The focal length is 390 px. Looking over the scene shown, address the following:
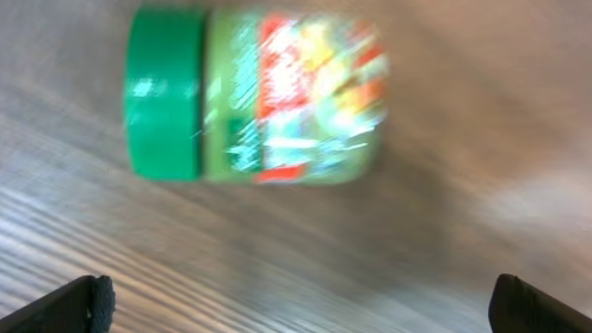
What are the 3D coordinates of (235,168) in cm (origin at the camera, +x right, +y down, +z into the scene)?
(-2.1, 0.1, 13.5)

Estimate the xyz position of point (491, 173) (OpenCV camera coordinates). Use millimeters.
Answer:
(112, 4, 220)

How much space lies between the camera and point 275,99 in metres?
0.126

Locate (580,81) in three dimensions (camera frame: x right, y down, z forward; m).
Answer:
(0.158, -0.047, 0.211)

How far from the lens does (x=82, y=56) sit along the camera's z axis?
0.171 meters

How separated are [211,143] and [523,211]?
0.197 m

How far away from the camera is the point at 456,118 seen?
0.678 ft

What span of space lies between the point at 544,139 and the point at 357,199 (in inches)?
4.48

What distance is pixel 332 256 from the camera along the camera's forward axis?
0.221 metres

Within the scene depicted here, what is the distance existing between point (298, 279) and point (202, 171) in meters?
0.112

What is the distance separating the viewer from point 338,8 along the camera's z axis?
18.1 centimetres

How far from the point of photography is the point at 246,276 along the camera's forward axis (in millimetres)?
217

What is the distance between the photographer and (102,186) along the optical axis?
0.190 metres

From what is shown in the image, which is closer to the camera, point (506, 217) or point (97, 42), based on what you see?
point (97, 42)

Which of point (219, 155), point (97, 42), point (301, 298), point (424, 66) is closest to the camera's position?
point (219, 155)

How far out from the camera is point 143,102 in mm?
120

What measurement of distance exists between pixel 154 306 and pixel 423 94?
0.184m

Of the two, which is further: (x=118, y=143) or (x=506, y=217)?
(x=506, y=217)

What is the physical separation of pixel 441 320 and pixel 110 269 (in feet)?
0.657

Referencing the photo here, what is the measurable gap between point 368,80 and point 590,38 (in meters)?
0.155

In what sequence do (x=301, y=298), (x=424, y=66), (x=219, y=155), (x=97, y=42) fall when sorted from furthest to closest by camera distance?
(x=301, y=298) → (x=424, y=66) → (x=97, y=42) → (x=219, y=155)

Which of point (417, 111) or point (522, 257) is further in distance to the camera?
point (522, 257)

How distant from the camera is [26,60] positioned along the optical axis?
0.551ft
